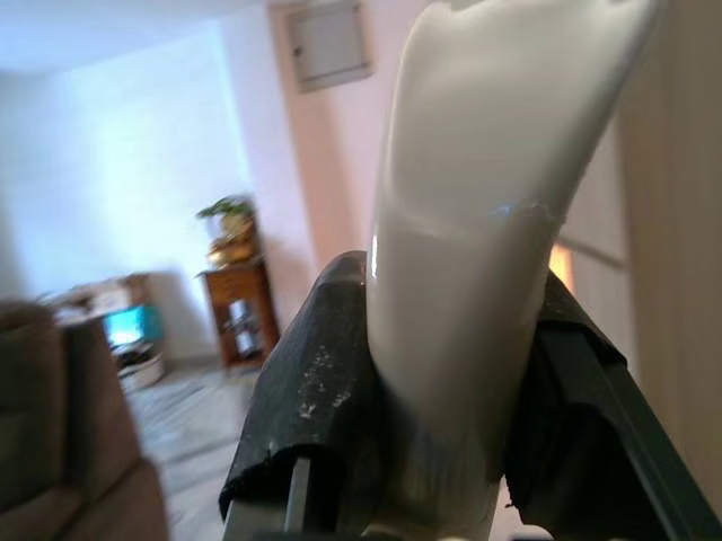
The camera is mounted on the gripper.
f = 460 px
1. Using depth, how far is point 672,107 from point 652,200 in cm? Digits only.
15.9
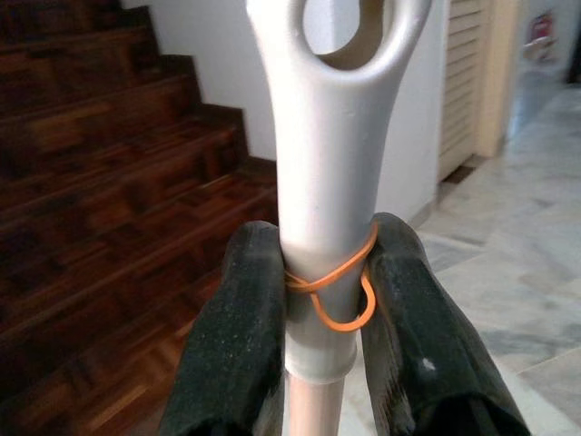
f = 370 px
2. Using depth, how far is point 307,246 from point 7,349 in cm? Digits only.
100.8
